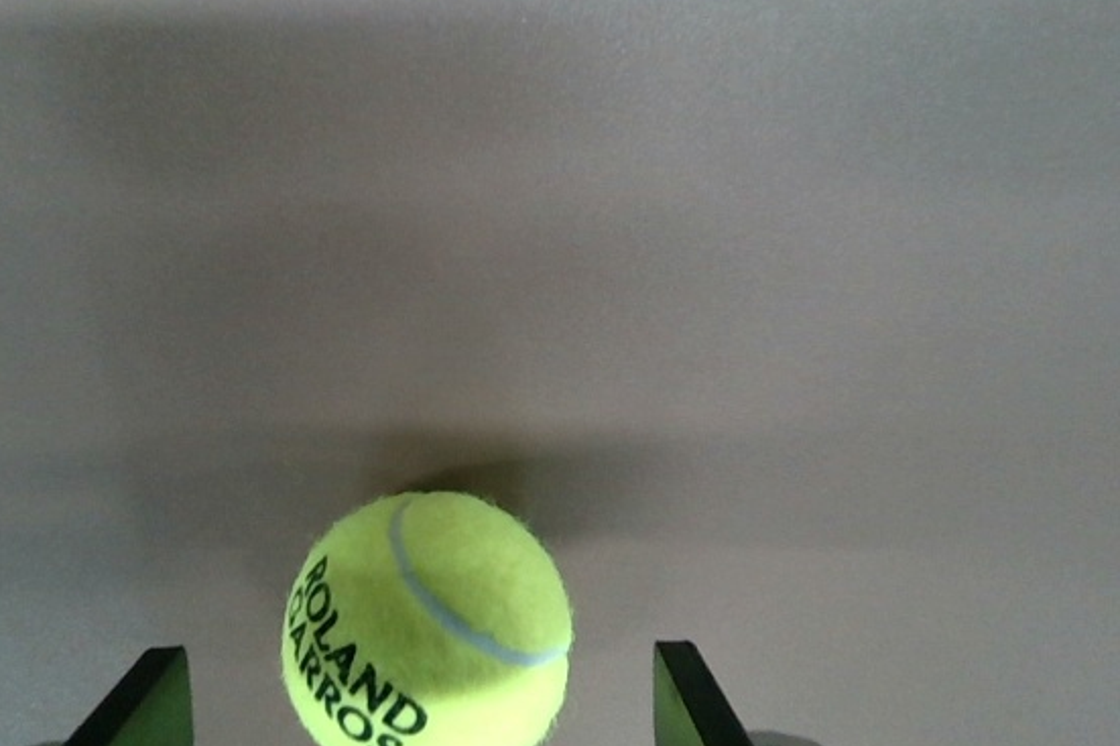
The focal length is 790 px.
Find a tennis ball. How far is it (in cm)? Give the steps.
Location: (425, 616)
Edges: (283, 645), (570, 645)
Span in pixels = 570 − 283 = 287 px
Physical span ≈ 6.3 cm
Depth = focal length × physical span ÷ span in pixels = 790 × 6.3 ÷ 287 = 17.3 cm
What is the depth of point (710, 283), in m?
0.18
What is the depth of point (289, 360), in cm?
19.0
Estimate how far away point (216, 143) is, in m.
0.17
